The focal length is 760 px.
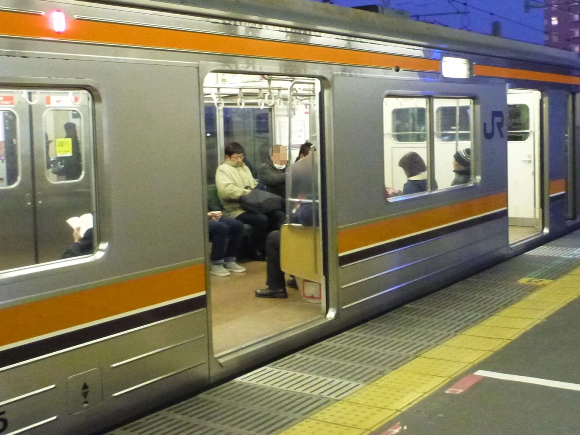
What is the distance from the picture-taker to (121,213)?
3.91m

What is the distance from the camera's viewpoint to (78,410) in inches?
148

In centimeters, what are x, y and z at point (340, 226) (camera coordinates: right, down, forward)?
(36, 6, 541)

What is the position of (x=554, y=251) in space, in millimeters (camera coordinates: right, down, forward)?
(3011, 387, 8510)

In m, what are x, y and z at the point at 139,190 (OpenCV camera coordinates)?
(-0.77, -0.14, 4.00)

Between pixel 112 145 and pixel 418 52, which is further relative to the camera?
pixel 418 52

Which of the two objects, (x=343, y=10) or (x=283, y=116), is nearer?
(x=343, y=10)

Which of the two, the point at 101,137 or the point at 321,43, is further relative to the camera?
the point at 321,43

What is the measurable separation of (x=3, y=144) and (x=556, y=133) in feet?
23.3

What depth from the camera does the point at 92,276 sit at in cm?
377

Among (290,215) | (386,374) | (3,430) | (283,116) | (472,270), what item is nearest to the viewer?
(3,430)

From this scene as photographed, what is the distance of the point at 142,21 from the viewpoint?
3.94m

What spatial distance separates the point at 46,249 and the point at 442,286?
404 centimetres

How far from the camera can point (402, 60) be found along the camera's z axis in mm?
5998

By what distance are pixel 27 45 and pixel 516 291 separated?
468 centimetres

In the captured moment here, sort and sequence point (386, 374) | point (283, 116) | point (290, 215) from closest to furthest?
1. point (386, 374)
2. point (290, 215)
3. point (283, 116)

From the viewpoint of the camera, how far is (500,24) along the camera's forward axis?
1026 cm

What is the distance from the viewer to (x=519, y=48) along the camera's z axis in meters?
8.04

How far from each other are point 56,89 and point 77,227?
2.20ft

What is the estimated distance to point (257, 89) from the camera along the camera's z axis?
8368mm

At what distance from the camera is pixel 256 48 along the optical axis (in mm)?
4629

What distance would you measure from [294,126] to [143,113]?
5180 millimetres

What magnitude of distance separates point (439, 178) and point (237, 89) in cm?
277
